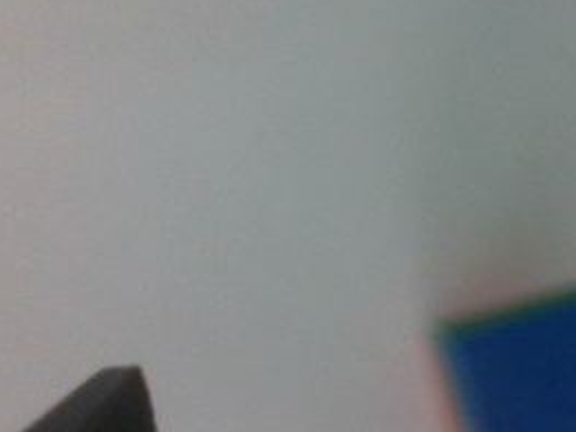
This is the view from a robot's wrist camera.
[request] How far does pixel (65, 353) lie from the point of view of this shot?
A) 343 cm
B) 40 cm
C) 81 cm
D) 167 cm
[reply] B
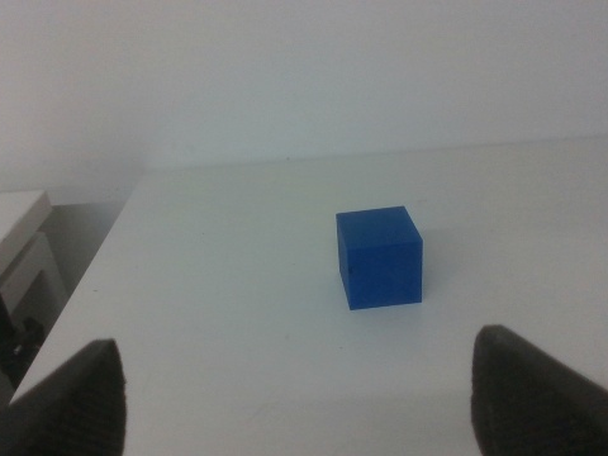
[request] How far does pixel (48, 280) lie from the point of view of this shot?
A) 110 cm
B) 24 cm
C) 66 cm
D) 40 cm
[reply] C
